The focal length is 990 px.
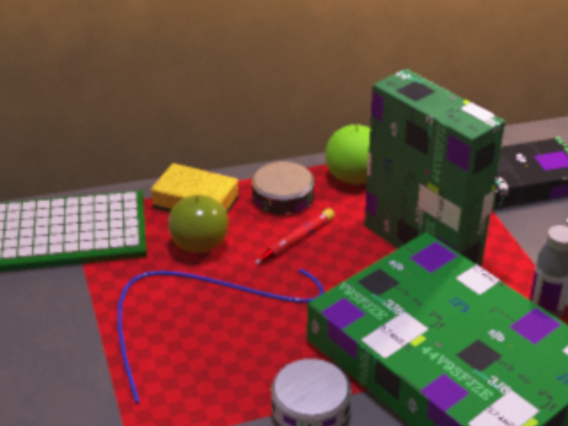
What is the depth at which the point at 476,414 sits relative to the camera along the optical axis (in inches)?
39.15

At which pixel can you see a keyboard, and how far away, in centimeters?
(0, 238), 127.9 centimeters

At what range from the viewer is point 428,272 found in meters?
1.162

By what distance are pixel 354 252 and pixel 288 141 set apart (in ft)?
1.905

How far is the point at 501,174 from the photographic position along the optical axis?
1356 millimetres

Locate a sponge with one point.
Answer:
(192, 185)

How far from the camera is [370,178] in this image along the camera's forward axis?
1268 mm

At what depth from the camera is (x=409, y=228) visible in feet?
4.095

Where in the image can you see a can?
(311, 398)

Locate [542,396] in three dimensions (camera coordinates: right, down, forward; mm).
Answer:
(264, 188, 1012)

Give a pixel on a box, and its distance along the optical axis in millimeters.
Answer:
[462,357], 1055 millimeters

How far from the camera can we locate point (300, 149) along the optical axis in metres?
1.844

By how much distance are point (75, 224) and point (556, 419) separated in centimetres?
65.2

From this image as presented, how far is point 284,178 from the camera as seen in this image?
1.349 metres

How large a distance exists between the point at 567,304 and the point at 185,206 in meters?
0.484

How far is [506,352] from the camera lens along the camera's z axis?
41.78 inches

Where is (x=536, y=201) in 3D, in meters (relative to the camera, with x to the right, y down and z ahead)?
(0.348, -0.016, 1.362)
